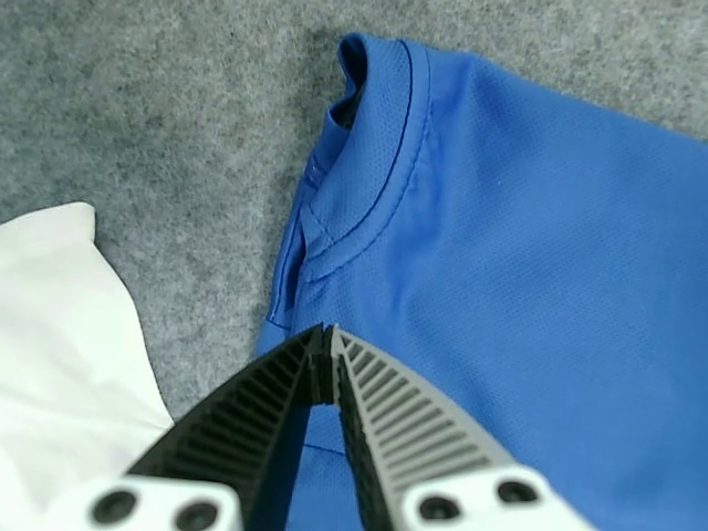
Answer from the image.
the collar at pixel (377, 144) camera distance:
17 cm
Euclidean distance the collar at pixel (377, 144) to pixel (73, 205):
12 cm
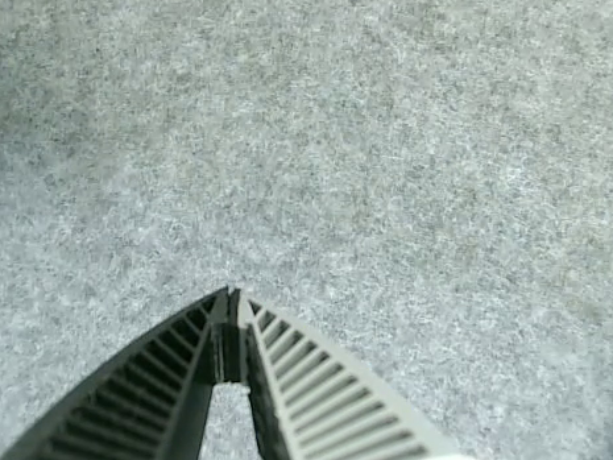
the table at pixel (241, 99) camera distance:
20 cm
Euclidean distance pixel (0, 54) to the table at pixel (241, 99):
8 cm
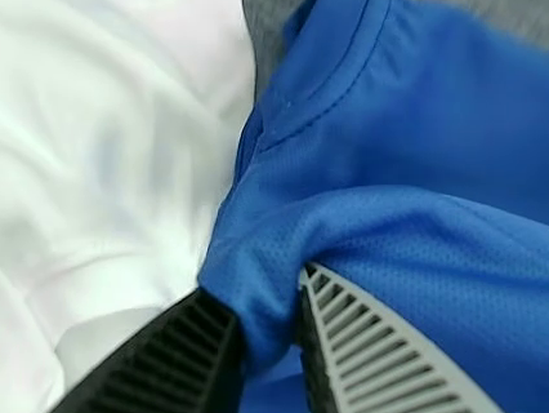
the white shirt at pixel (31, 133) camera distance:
18 cm
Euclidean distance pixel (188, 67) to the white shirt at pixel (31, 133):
7 cm
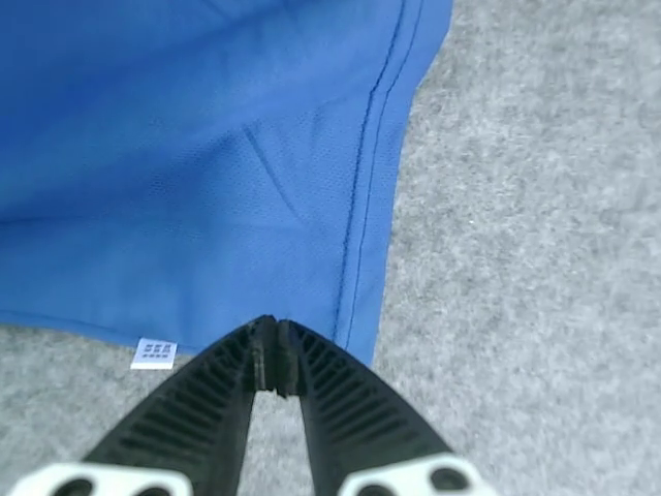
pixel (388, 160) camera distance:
18 cm
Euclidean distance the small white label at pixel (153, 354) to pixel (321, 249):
8 cm
